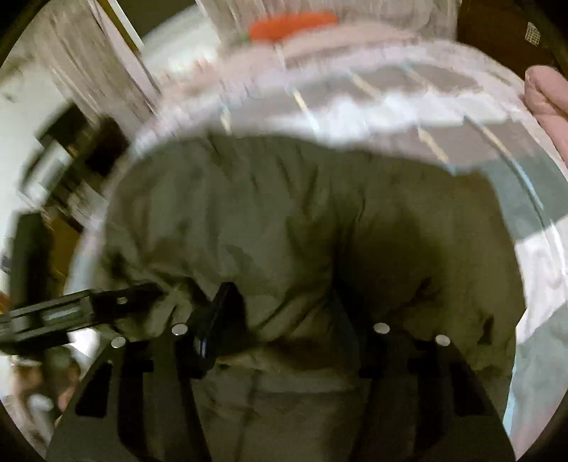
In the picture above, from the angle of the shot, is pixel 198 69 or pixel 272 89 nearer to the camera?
pixel 272 89

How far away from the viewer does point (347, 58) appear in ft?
1.979

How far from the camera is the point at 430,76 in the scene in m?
0.403

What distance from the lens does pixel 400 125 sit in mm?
336

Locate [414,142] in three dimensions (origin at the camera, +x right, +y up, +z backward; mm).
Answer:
(232, 154, -305)

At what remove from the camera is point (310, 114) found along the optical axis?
44.0 centimetres

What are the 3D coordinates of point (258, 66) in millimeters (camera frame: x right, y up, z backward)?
(-103, 755, -793)

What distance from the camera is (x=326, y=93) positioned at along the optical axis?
0.476 m

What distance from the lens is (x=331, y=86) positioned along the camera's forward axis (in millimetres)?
493

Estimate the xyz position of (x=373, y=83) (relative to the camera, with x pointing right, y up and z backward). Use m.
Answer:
(0.249, 0.394, -0.447)

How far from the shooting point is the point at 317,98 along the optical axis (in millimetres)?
474

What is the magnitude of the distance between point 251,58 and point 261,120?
24.89 inches

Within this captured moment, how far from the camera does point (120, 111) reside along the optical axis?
1060 millimetres

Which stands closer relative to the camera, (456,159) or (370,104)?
(456,159)

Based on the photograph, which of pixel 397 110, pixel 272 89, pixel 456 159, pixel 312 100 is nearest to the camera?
pixel 456 159

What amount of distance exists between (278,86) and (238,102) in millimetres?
137

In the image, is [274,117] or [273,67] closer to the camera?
[274,117]

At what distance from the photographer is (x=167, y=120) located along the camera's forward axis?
0.770 metres

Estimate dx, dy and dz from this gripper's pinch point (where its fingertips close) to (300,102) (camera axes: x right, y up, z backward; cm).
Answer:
(4.9, 36.3, -35.5)

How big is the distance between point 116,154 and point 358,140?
74.07 inches

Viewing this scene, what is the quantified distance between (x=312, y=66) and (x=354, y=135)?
0.516m

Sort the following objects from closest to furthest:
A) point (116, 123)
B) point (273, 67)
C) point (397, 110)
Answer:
point (397, 110)
point (273, 67)
point (116, 123)

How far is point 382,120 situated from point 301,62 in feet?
1.899

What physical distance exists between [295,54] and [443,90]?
24.35 inches

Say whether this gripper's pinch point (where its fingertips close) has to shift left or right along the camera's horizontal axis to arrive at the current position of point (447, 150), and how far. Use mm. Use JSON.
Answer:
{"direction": "right", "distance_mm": 284}

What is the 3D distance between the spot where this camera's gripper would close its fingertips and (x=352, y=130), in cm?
35.5
